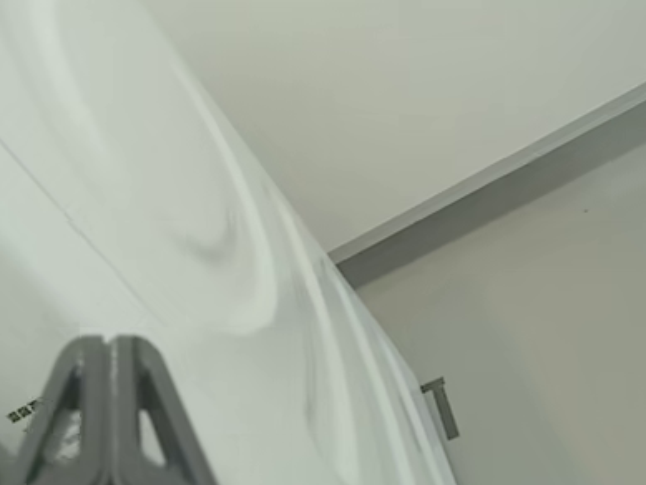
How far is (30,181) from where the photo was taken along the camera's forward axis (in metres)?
0.28

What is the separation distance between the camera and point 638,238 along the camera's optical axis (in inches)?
36.94

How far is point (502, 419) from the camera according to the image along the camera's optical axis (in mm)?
821

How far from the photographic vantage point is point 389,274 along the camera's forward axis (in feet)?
3.57

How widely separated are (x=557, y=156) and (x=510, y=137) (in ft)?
0.49

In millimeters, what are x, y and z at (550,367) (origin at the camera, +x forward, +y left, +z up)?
(848, -204, -119)

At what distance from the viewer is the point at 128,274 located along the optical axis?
0.32 m

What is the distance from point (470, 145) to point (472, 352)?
0.750 feet

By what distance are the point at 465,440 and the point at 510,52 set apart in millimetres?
394

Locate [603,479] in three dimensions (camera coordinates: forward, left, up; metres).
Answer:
(0.722, -0.217, -0.190)

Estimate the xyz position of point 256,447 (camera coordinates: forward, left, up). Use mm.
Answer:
(356, 28, -88)

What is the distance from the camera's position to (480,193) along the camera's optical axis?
1.14 m

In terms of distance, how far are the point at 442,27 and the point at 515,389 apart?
1.189ft

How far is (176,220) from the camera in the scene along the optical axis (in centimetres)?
41.3

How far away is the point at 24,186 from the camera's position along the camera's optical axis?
0.914ft

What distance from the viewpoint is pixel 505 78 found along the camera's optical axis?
95.1 centimetres

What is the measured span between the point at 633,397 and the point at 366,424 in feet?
1.03

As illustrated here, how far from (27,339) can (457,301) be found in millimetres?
759
